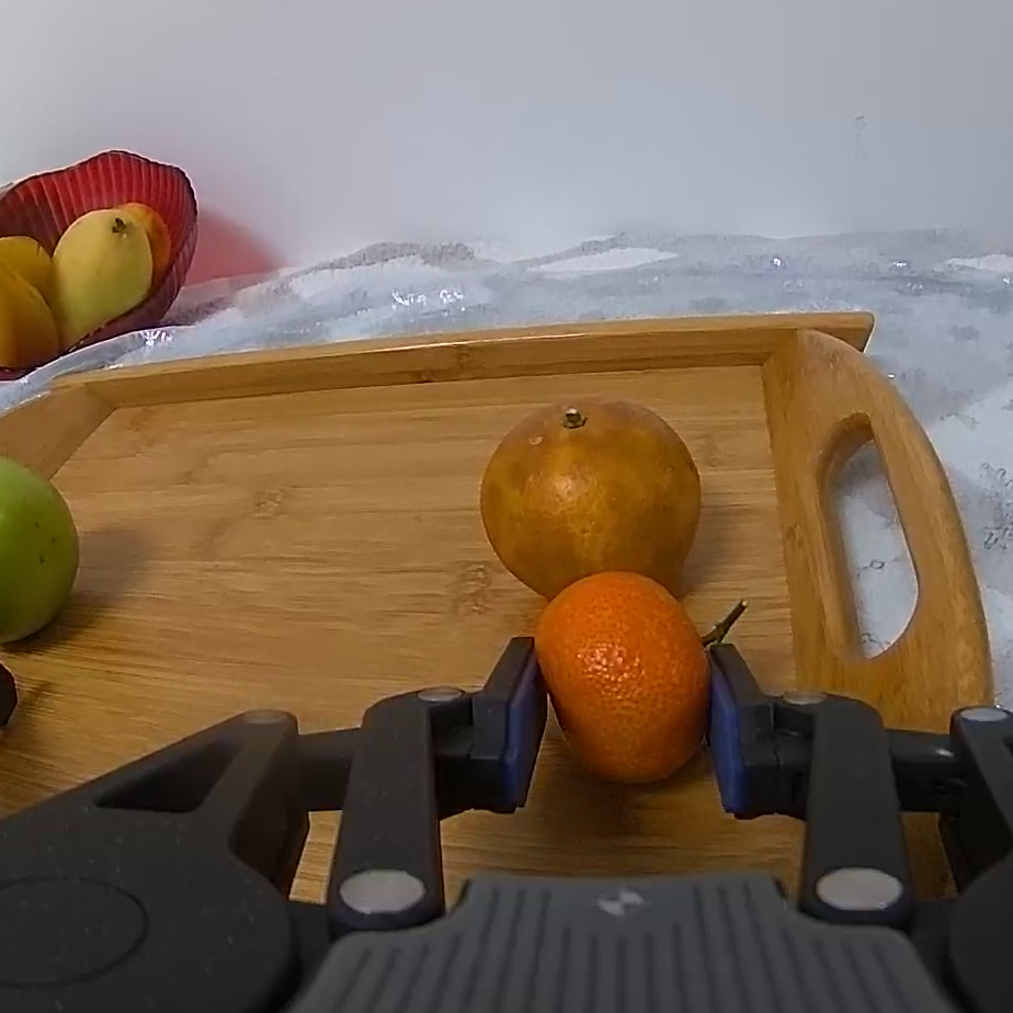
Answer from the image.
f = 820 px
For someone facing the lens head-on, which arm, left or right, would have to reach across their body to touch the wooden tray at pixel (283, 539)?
Left.
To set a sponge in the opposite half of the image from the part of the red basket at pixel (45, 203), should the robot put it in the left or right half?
Right.
